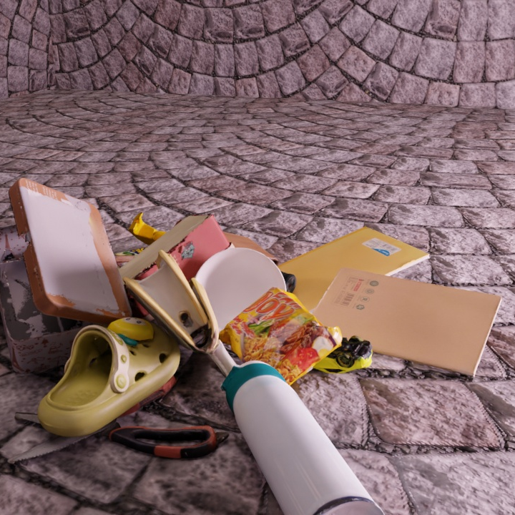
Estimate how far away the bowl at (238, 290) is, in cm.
85.6
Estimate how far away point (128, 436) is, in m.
0.657
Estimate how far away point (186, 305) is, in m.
0.710
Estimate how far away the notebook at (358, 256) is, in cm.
96.6
